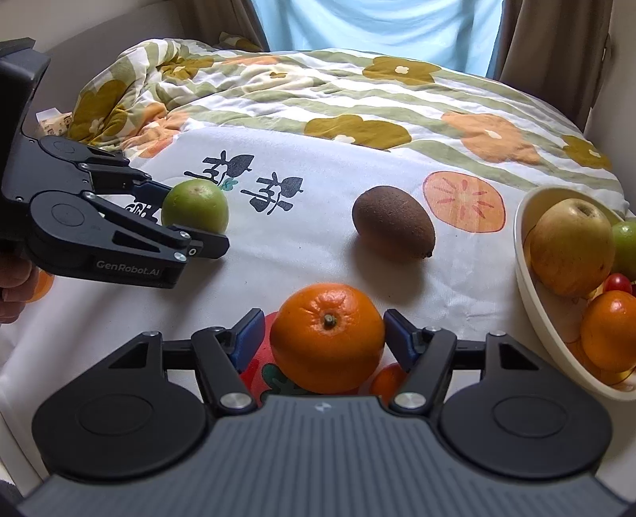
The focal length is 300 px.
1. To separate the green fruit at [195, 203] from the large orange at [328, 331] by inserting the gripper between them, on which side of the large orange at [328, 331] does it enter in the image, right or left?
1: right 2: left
2
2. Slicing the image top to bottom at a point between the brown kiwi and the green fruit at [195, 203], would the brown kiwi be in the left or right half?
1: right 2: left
1
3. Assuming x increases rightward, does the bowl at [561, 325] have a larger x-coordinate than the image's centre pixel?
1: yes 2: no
1
